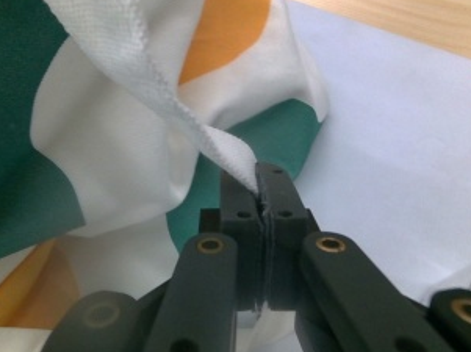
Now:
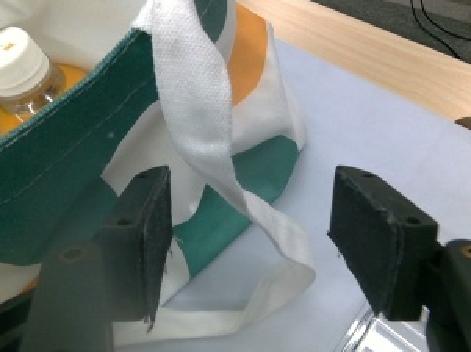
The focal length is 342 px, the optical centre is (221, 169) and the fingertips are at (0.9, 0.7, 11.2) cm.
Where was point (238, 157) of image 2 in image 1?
[240, 126]
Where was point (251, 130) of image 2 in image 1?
[252, 91]
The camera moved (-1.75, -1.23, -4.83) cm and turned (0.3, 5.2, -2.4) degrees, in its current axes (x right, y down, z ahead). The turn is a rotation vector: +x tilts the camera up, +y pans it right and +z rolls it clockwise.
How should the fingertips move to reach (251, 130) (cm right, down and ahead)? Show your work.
Same point in image 1: (252, 91)
Lens distortion: small
With the camera's turn undone = (252, 91) rotated by (-0.3, -5.2, 2.4) degrees = (224, 94)
Shift in y = 94 - 130 = -36 px
Pixels from centre = 94 - 169 = -75 px
Depth = (focal length * move down - pixels from centre * move ahead) / shift = (342 * (-1.23) - (-75) * (-4.83)) / (-36) = (-420.66 - 362.25) / (-36) = -782.91 / (-36) = 21.7 cm
Right of the camera = (x - centre x) * depth / focal length = (251 - 221) * 21.7 / 342 = 1.9 cm
Down from the camera = (y - centre y) * depth / focal length = (130 - 169) * 21.7 / 342 = -2.5 cm
From the fingertips = (right, down, depth) - fingertips = (1.9, -2.5, 21.7) - (0.9, 0.7, 11.2) = (1.0, -3.2, 10.5) cm
Between the fingers? no
